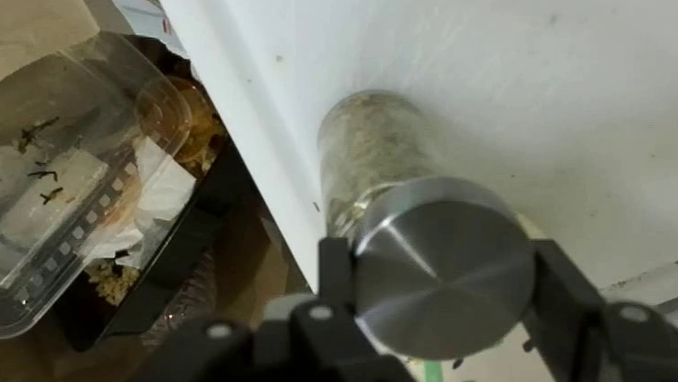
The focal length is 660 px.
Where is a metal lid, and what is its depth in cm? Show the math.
Pixel: (442, 248)
Edge pixels: (443, 177), (443, 358)
Apparent size = 358 − 177 = 181 px
Real size ≈ 4.2 cm
Depth = focal length × real size / apparent size = 660 × 4.2 / 181 = 15.3 cm
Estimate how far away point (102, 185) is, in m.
0.484
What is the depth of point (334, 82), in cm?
24.3
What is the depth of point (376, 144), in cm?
20.1
